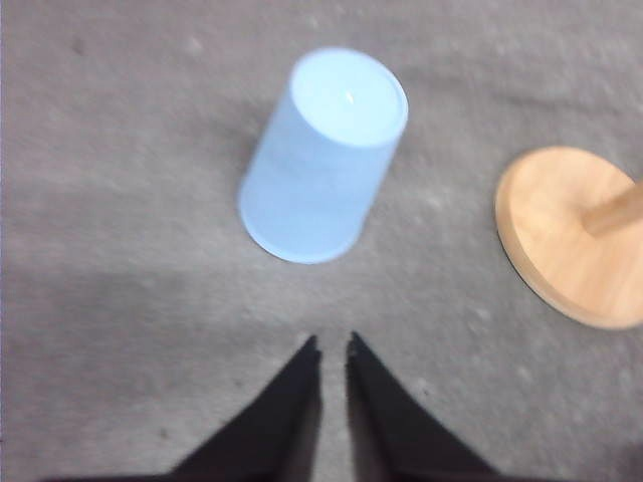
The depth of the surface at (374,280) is 11.7 in.
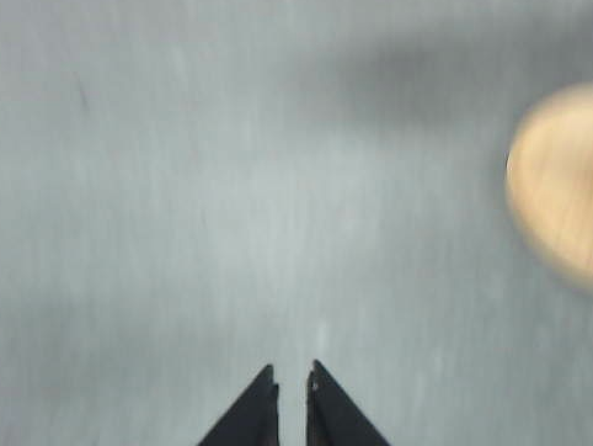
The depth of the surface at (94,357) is 13.8 in.
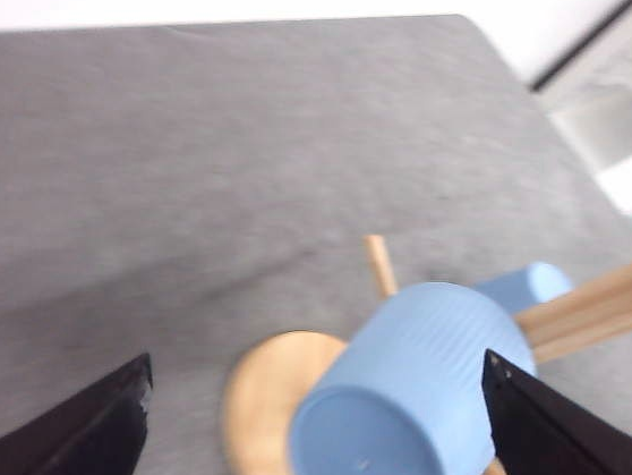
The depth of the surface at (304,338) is 17.3 in.
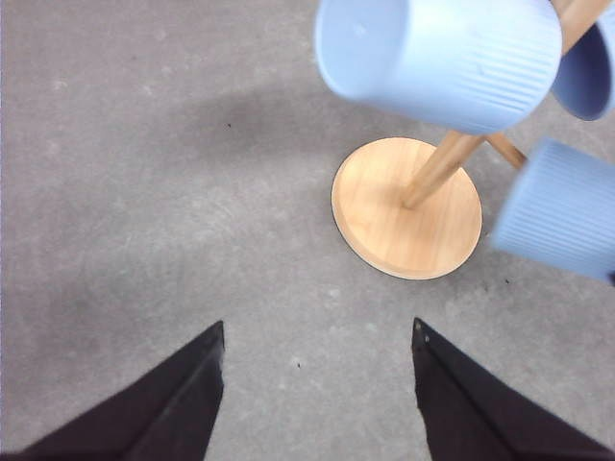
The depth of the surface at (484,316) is 16.1 in.
